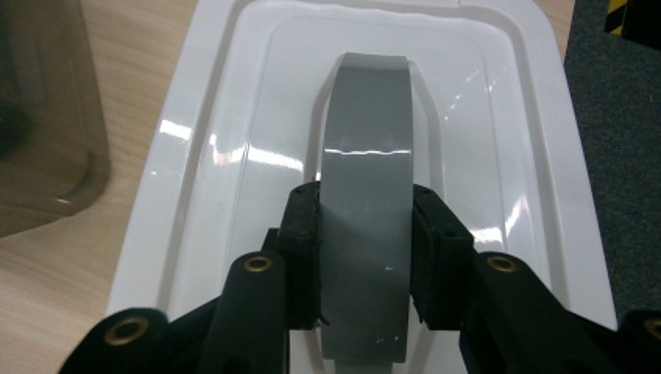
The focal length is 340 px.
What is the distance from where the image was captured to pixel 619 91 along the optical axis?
3.145ft

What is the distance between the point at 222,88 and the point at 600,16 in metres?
1.287

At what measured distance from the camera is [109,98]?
213 mm

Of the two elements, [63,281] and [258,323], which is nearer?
[258,323]

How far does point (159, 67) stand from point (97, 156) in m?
0.068

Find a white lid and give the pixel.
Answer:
[203, 156]

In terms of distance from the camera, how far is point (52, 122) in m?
0.206

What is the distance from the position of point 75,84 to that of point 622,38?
1353 millimetres

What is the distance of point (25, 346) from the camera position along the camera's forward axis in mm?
177

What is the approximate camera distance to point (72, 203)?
0.195 meters

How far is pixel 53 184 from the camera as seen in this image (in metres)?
0.195

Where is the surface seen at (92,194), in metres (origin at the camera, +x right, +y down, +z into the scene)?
(-0.139, 0.004, 0.197)

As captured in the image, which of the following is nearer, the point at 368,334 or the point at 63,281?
the point at 368,334

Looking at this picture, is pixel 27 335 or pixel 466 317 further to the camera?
pixel 27 335

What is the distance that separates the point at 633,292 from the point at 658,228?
0.603ft

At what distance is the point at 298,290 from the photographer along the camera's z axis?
0.075 m

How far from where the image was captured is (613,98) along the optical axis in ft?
3.120

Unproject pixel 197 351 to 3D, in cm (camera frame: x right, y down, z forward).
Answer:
(-2.4, 3.0, 6.0)
